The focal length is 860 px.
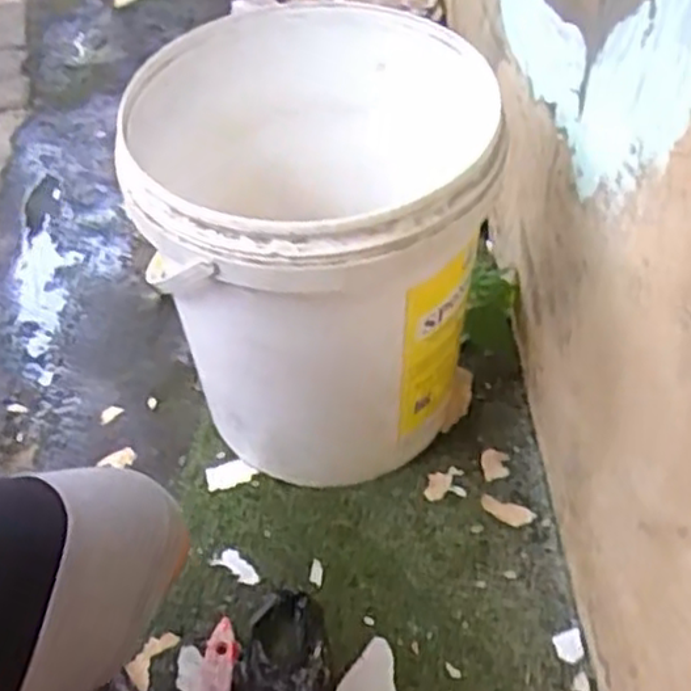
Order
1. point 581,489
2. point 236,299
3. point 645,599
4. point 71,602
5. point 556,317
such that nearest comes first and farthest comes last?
point 71,602 < point 645,599 < point 236,299 < point 581,489 < point 556,317

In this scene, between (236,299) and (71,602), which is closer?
(71,602)

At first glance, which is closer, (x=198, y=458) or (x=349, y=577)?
(x=349, y=577)

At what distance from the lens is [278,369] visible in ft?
2.337

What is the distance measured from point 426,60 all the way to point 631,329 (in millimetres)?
336

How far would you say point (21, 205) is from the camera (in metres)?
1.344

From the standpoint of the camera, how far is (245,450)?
35.14 inches

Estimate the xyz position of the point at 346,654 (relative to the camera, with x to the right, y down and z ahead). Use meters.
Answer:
(0.001, 0.270, 0.754)

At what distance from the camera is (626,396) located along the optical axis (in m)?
0.629

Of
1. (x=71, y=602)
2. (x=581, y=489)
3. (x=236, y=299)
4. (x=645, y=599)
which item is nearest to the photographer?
(x=71, y=602)

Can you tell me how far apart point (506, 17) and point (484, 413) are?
51.1 centimetres

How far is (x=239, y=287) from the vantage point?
65.1cm

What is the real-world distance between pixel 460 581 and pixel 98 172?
3.127 ft

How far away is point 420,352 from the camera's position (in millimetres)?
754

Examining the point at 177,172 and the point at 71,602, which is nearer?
the point at 71,602

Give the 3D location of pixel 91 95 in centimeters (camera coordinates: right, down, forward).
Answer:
(-48.8, -48.0, 162.0)

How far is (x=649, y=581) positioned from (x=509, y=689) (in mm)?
187

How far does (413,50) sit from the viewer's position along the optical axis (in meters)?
0.812

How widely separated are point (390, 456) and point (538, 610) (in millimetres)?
194

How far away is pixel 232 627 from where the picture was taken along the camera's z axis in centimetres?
76.9

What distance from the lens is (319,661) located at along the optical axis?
2.435 ft

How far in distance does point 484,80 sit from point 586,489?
374 millimetres

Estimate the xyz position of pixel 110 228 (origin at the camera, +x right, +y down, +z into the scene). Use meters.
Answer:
(-0.353, -0.175, 1.272)
